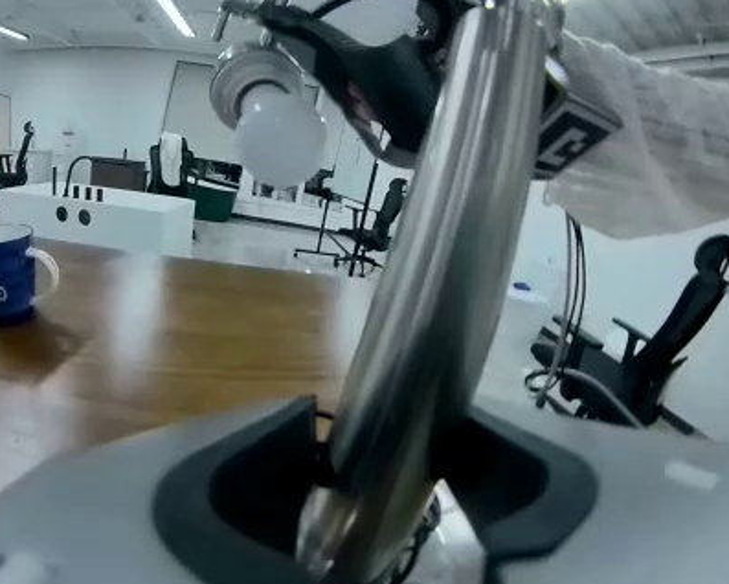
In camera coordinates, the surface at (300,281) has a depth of 502 mm.
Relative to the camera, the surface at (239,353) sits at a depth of 281 mm.
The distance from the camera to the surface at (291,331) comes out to 346 mm.
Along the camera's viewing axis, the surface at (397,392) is 77 mm out.
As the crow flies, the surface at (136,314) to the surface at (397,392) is 345 mm.
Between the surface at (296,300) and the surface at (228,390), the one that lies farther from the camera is the surface at (296,300).
